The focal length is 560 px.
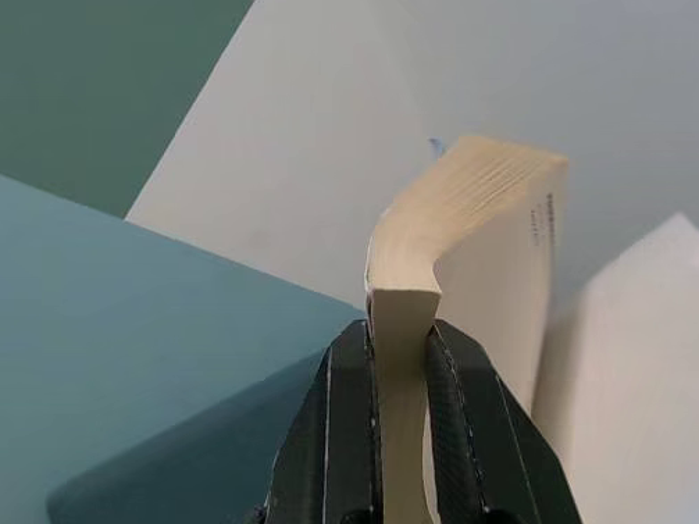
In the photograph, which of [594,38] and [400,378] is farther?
[594,38]

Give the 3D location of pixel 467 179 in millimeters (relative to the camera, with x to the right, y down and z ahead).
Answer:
(31, -22, 148)

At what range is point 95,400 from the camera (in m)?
0.85

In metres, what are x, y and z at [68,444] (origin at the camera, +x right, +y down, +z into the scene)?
(-0.422, 0.273, 0.842)

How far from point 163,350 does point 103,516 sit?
243mm

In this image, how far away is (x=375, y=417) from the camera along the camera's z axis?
0.08 m

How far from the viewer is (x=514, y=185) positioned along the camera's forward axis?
151 millimetres

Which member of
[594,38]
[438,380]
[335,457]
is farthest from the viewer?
[594,38]

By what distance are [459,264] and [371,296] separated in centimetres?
3.5

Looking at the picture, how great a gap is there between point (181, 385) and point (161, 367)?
0.04 metres

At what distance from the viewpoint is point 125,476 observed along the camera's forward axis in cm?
81.2

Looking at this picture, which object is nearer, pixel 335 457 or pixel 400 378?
pixel 335 457

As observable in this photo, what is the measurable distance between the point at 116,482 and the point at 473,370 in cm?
86.1

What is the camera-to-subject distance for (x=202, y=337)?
904 millimetres

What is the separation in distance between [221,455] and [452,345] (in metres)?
0.82

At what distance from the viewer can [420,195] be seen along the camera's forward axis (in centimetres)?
13.3

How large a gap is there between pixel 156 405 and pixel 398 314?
86.5 centimetres

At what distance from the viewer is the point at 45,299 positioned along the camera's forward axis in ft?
2.69

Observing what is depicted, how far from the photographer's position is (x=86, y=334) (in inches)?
33.18

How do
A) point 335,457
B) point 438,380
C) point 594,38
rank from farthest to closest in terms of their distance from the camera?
point 594,38 → point 438,380 → point 335,457

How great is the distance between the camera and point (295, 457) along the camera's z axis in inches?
2.76

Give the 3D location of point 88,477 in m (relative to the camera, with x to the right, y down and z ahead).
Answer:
(-0.385, 0.317, 0.825)
